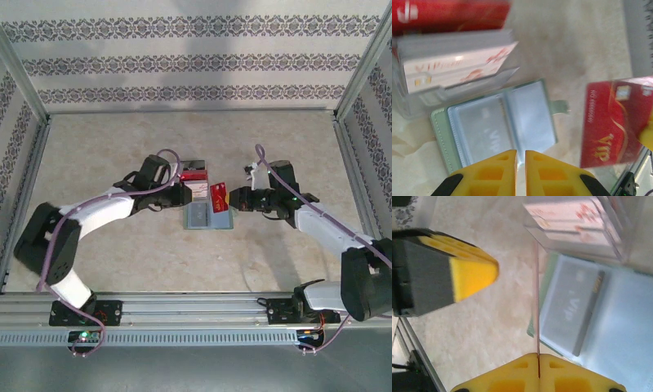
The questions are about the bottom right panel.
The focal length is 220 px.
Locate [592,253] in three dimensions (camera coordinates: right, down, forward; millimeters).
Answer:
(69, -40, 210)

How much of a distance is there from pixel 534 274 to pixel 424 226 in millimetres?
564

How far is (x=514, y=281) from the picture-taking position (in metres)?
0.313

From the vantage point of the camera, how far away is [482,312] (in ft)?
1.198

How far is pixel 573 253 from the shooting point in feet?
0.766

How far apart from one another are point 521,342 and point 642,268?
16.9 centimetres

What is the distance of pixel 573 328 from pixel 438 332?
360 millimetres

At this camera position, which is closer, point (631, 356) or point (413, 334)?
point (631, 356)

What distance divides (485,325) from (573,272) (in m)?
0.186

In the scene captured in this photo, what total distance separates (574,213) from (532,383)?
0.519ft

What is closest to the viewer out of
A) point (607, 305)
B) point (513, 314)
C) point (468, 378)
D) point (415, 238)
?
point (415, 238)

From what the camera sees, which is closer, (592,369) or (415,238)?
(415,238)

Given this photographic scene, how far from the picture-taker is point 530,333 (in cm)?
26.2

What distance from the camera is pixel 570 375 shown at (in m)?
0.072

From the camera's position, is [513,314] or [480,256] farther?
[513,314]

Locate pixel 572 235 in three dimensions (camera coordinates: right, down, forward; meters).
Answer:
(0.049, -0.057, 0.208)

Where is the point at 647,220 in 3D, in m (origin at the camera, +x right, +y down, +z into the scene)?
(0.109, -0.064, 0.181)

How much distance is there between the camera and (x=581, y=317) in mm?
208

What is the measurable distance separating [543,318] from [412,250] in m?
0.146

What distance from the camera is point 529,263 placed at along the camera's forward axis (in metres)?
0.291

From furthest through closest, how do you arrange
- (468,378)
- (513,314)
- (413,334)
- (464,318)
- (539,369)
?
(413,334) > (464,318) > (468,378) > (513,314) > (539,369)

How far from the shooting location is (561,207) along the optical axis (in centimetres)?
19.1

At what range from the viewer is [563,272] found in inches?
9.13
